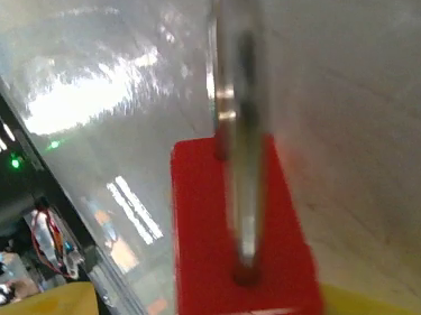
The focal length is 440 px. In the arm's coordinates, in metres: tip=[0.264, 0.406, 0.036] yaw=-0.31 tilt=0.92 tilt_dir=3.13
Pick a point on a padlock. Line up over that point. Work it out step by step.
Padlock: at (244, 261)
Going straight down, the gripper lands at: (280, 240)
Error right in the image ≈ 0.014 m, after correcting for the viewing angle (in raw pixels, the point is left of the landing spot)
Error up in the image ≈ 0.032 m, after correcting for the viewing angle (in raw pixels, the point is below the landing spot)
Image right, in the arm's axes = (cos(yaw), sin(yaw)) = (cos(-0.31), sin(-0.31)) = (0.952, -0.305)
Image up, in the arm's axes = (-sin(yaw), cos(yaw)) = (0.305, 0.952)
Move = error right × image right + error up × image up = 0.014 × (0.952, -0.305) + 0.032 × (0.305, 0.952) = (0.023, 0.026) m
New position = tip + move = (0.264, 0.406) + (0.023, 0.026) = (0.287, 0.432) m
Distance to move = √(0.023² + 0.026²) = 0.035 m
Lined up before the move (within 0.02 m)? 0.035 ≥ 0.02, so no
